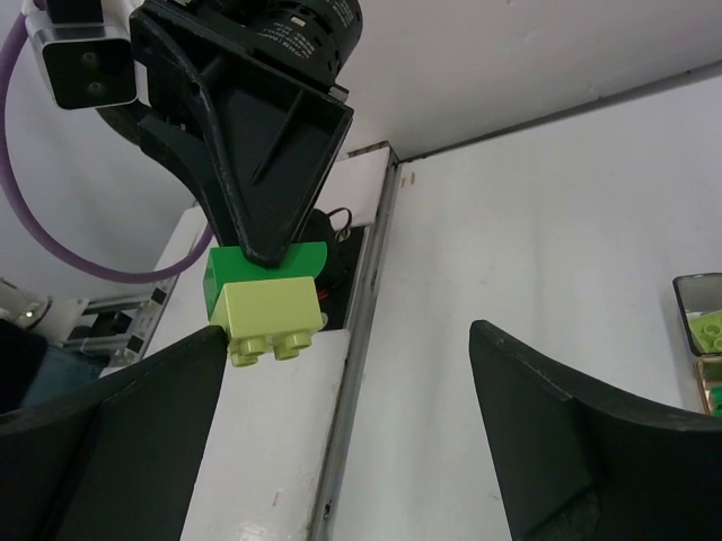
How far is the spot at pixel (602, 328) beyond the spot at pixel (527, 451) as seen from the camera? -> roughly 0.38 metres
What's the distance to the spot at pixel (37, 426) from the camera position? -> roughly 0.07 metres
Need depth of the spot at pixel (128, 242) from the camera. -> roughly 1.19 metres
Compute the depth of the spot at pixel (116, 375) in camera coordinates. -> roughly 0.10 metres
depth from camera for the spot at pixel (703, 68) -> roughly 0.62 metres
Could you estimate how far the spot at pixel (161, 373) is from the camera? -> roughly 0.10 metres
